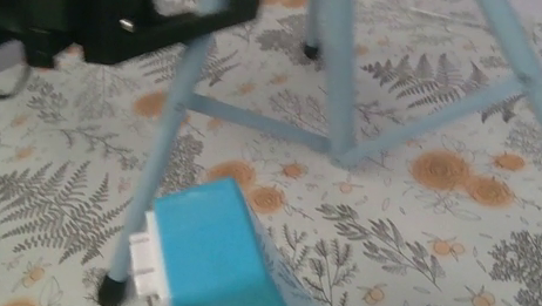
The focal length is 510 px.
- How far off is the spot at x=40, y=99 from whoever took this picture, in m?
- around 0.551 m
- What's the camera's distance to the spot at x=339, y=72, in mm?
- around 320 mm
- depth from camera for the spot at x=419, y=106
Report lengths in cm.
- around 46.7 cm
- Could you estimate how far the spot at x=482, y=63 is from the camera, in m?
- around 0.504 m
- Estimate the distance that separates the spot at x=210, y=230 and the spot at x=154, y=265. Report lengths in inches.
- around 0.7 in
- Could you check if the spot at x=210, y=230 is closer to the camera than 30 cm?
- yes
